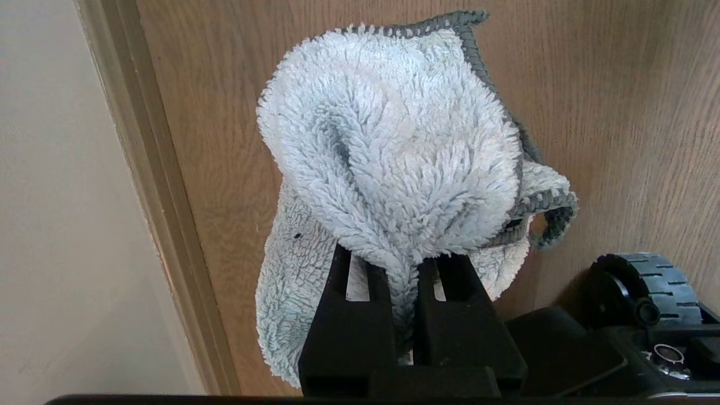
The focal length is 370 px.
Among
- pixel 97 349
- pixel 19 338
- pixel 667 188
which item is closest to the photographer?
pixel 19 338

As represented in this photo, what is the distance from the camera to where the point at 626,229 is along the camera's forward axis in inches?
19.56

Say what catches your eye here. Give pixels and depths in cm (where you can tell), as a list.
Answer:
- skirting board (152, 197): 43.1 cm
- cloth (394, 152)

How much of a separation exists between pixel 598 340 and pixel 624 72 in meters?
0.30

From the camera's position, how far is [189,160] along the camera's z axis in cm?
45.4

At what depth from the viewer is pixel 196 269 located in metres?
0.51

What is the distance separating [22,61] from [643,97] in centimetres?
61.0

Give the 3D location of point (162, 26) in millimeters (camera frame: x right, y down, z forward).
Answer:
(-213, -194, 387)

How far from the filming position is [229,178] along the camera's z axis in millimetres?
467

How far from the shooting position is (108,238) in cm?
37.5

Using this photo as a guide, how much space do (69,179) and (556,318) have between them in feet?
1.84

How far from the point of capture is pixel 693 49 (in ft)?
1.32

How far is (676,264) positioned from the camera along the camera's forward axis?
1.703 ft

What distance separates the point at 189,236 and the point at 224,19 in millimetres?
275

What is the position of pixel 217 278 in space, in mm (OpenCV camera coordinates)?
(-215, 104, 544)

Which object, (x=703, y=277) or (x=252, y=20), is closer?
(x=252, y=20)

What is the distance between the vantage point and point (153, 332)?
0.45 m
